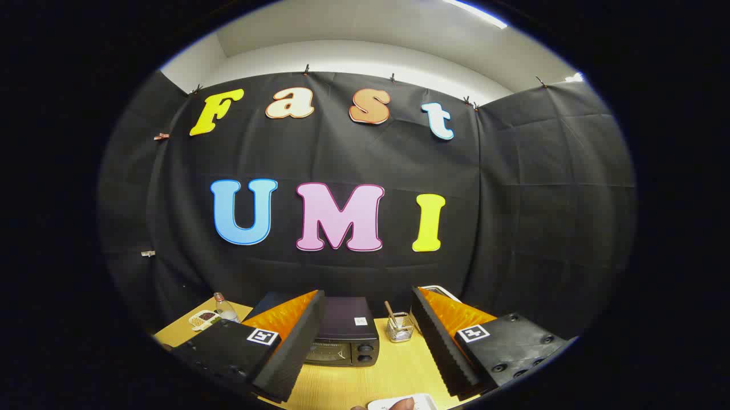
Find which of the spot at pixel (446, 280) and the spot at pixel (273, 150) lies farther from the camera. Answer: Farther: the spot at pixel (446, 280)
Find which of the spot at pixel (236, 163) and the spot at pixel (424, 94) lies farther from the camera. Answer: Farther: the spot at pixel (424, 94)
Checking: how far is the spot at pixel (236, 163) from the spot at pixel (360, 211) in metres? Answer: That's roughly 0.592 m.
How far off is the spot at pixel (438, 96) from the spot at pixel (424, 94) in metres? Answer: Best guess: 0.104 m.
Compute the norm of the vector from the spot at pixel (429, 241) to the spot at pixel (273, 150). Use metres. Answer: My estimate is 0.812 m.
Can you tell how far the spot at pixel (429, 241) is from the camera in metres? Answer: Its depth is about 0.800 m.
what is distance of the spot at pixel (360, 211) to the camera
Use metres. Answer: That's 0.732 m.
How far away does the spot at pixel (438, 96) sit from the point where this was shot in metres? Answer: Roughly 0.833 m from the viewpoint.
